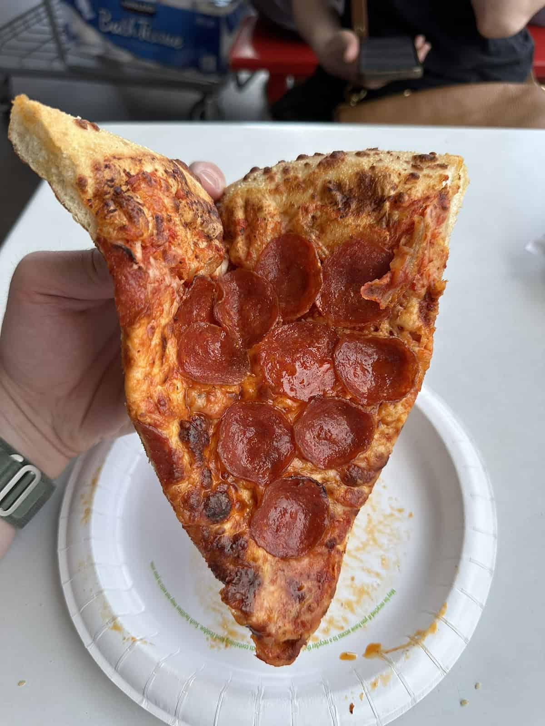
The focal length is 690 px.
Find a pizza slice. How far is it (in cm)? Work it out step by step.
Pixel: (262, 340)
Endpoints: (227, 188), (314, 628)
Span in pixels = sqrt((314 - 227)^2 + (628 - 188)^2) = 449 px
Actual span: about 20.1 cm
Distance from the camera = focal length * actual span / span in pixels = 690 * 20.1 / 449 = 30.9 cm
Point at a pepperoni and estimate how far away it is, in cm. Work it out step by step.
Pixel: (352, 282)
Endpoints: (337, 325), (369, 238)
Span in pixels = sqrt((369 - 337)^2 + (325 - 238)^2) = 93 px
Actual span: about 4.3 cm
Distance from the camera = focal length * actual span / span in pixels = 690 * 4.3 / 93 = 31.9 cm
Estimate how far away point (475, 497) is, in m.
0.364
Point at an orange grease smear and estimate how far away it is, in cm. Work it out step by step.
Pixel: (413, 640)
Endpoints: (364, 657), (446, 610)
Span in pixels = sqrt((446 - 364)^2 + (657 - 610)^2) = 95 px
Actual span: about 4.5 cm
Distance from the camera = focal length * actual span / span in pixels = 690 * 4.5 / 95 = 32.7 cm
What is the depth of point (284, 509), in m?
0.305
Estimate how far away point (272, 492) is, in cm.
30.4
